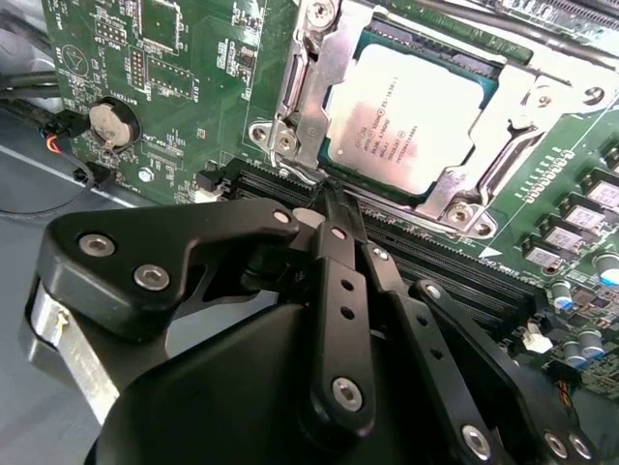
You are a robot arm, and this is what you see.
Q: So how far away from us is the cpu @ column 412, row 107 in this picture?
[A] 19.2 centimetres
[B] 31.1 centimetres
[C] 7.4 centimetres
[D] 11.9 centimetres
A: [D]
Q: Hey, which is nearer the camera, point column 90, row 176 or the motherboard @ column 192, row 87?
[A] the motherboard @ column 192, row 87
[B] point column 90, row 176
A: [A]
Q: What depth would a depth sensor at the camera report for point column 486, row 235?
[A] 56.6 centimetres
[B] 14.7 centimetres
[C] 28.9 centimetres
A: [B]
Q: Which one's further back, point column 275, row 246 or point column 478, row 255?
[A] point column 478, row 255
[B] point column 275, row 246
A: [A]
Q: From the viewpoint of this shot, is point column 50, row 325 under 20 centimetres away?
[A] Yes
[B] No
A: [A]
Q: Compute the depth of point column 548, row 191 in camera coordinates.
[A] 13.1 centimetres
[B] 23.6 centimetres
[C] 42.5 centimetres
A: [A]
